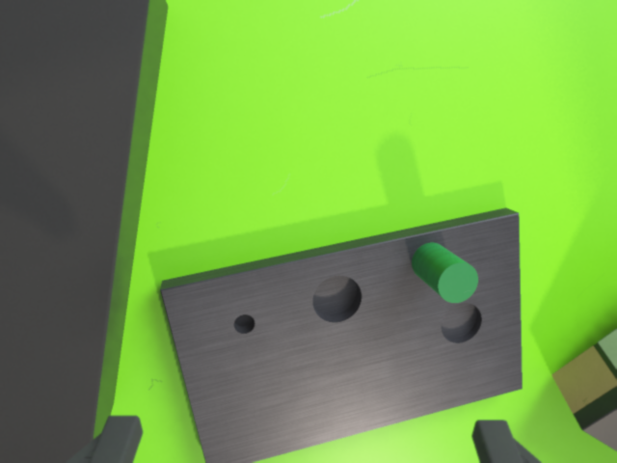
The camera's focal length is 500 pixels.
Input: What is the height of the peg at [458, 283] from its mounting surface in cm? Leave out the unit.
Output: 2.8
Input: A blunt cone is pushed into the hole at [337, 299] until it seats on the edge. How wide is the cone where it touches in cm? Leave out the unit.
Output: 2.4
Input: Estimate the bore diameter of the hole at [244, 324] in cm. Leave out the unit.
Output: 1.0
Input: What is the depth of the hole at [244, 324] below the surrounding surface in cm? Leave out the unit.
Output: 0.8
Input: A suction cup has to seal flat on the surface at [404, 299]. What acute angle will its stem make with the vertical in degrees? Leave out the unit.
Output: 0
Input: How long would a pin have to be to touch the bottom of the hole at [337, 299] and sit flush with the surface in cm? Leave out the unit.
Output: 0.8
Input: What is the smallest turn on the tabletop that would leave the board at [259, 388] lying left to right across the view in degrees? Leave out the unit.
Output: 9
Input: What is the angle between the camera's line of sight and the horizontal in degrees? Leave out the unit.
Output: 70
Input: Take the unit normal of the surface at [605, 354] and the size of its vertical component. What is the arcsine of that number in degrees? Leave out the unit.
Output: 0
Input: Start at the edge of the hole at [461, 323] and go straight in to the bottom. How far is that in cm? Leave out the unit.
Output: 0.5
